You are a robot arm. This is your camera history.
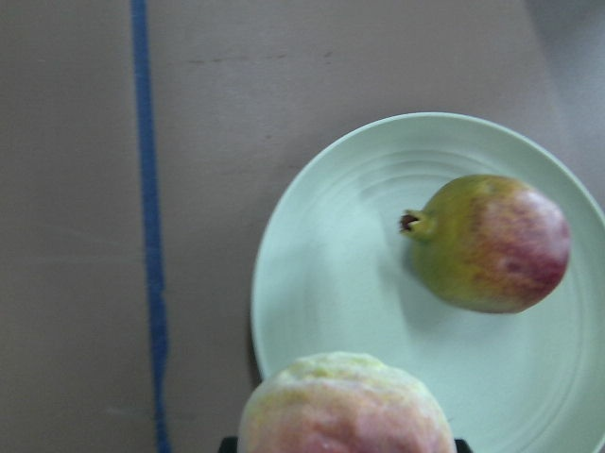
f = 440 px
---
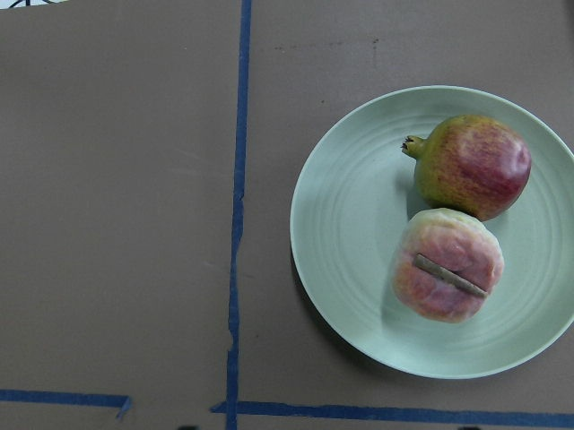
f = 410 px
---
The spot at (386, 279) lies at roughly 34.1 centimetres from the camera.
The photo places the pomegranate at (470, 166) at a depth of 27.8 centimetres.
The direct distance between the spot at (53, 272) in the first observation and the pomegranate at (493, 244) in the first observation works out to 23.6 centimetres.
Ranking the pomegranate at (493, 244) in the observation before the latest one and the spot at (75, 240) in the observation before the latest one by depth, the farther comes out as the spot at (75, 240) in the observation before the latest one.
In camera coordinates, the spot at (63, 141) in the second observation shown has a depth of 42.0 centimetres.
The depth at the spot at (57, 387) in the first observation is 23.4 centimetres.
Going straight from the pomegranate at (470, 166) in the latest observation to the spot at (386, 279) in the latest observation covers 11.4 centimetres.
